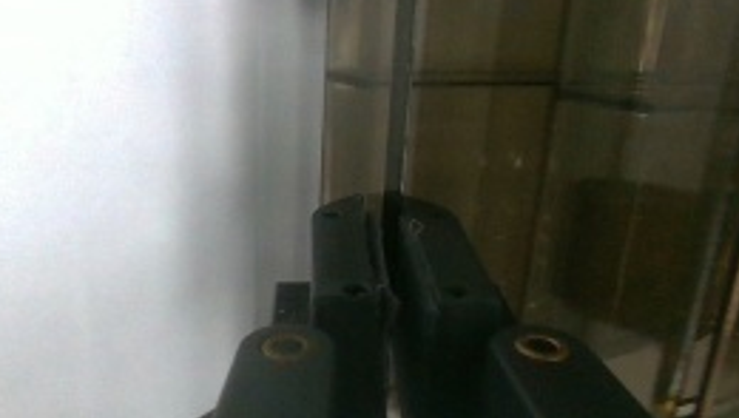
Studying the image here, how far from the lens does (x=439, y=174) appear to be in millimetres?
118

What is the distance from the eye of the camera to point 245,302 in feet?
0.420

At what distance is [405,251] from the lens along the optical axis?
3.52 inches

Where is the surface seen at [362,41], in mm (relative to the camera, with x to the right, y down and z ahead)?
(-1, -26, 97)

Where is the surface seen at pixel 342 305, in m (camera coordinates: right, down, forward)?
(-0.003, 0.012, 0.075)

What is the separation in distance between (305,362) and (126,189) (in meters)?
0.062

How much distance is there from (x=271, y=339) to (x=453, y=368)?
0.075ft

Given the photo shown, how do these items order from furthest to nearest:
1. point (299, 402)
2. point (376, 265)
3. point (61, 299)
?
point (61, 299) > point (376, 265) > point (299, 402)

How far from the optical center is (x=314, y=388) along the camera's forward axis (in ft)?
0.201

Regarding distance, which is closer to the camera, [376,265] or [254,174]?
[376,265]

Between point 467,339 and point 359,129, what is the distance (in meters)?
0.041

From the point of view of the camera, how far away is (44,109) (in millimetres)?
101

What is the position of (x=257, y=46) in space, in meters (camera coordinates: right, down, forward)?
(-0.021, -0.030, 0.114)

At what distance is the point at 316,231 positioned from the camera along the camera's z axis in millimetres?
90

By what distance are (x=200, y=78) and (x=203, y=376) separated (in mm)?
62

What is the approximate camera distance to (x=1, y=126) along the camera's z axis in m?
0.098

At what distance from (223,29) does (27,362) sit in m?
0.072

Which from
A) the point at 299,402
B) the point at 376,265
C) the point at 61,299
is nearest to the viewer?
the point at 299,402

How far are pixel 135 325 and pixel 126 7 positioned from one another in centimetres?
6.0

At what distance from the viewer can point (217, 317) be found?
0.413 feet

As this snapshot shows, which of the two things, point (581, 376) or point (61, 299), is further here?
point (61, 299)

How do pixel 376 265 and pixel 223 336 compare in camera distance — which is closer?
pixel 376 265

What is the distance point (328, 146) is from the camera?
0.122 metres
